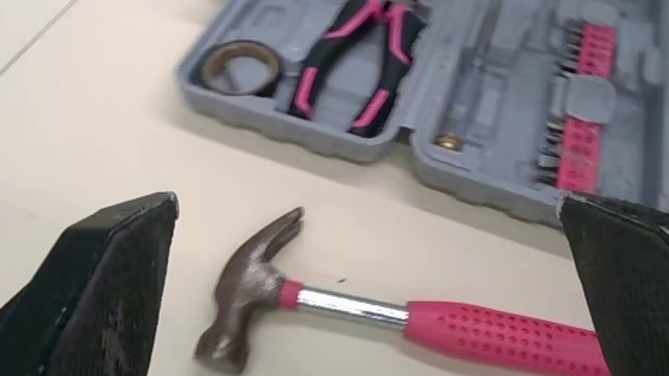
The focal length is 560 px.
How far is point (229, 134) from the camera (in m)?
0.28
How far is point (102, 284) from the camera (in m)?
0.07
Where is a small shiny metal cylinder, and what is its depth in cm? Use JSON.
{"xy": [391, 317], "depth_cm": 22.0}
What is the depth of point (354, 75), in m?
0.29
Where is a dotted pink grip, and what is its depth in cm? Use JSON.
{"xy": [459, 331], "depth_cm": 21.3}
